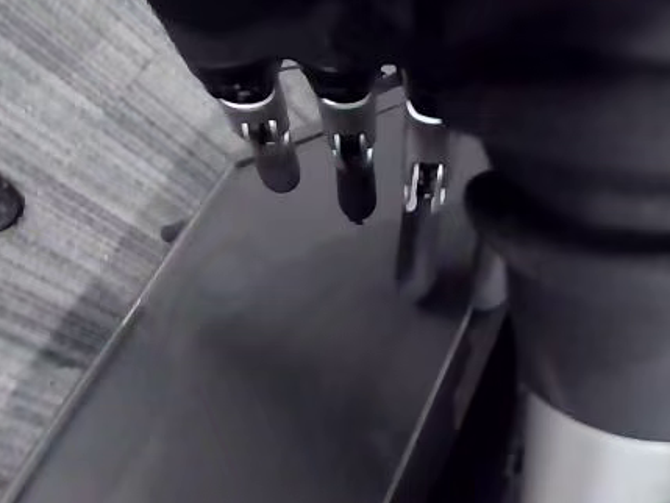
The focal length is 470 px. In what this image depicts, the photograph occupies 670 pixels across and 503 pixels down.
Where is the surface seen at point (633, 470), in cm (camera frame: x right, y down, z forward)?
(4.5, 3.3, 6.5)

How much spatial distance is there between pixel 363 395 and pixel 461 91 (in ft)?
0.372

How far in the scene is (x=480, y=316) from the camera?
0.139 meters

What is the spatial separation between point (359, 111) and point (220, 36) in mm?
63

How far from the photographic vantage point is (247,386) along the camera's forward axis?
0.208 meters

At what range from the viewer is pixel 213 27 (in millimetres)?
88

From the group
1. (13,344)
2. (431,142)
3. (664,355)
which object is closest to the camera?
(664,355)

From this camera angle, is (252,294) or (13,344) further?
(13,344)

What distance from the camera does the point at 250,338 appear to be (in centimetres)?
23.3

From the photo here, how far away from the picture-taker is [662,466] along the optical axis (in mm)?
63

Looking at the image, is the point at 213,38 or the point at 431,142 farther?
the point at 431,142

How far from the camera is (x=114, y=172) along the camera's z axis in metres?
0.598

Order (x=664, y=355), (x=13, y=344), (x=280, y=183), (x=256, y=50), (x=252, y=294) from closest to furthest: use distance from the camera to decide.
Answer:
(x=664, y=355), (x=256, y=50), (x=280, y=183), (x=252, y=294), (x=13, y=344)

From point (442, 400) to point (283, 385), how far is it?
78mm

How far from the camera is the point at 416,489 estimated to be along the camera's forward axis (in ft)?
0.403

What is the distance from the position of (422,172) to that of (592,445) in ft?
0.331

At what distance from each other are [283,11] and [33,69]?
0.588 m

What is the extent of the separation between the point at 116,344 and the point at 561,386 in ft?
1.237

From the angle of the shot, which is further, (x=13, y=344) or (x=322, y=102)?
(x=13, y=344)

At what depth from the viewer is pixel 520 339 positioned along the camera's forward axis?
0.075 meters

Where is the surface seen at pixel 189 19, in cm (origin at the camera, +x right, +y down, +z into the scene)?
(-2.4, -3.9, 8.8)

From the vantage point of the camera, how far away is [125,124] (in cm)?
60.3

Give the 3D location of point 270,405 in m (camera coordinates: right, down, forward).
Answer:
(-0.024, 0.060, 0.188)
